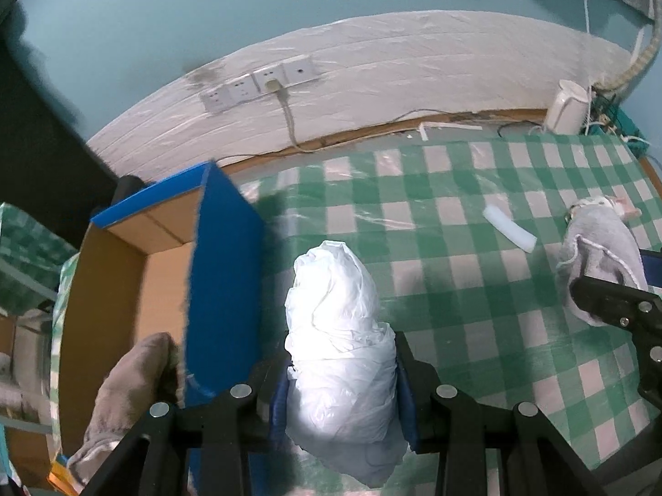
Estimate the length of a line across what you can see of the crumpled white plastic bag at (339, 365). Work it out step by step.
Real span ≈ 4.0 cm
Opposite edges: (286, 372), (396, 359)
Span in pixels = √((396 - 286)² + (372 - 359)²) = 111 px
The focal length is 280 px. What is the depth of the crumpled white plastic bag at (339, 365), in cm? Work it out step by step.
Depth = focal length · real span / span in pixels = 280 · 4.0 / 111 = 10.1 cm
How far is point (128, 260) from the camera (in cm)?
32.0
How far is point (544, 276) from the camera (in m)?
0.242
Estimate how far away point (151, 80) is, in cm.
53.2
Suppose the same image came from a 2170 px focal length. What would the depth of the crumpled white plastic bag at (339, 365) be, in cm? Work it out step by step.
Depth = focal length · real span / span in pixels = 2170 · 4.0 / 111 = 78.2 cm
